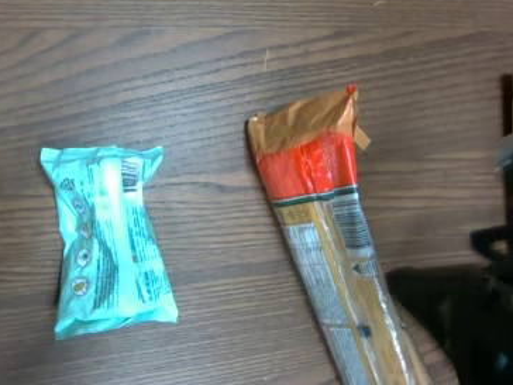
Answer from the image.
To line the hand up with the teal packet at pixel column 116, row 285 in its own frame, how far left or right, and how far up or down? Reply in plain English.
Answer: Move 2.2 inches to the left and 6.1 inches down.
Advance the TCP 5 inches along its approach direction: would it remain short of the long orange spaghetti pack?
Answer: yes
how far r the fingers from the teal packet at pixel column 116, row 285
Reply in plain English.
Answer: Looks like 9.0 inches.
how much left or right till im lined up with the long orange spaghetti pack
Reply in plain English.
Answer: From here, 2.9 inches to the right.
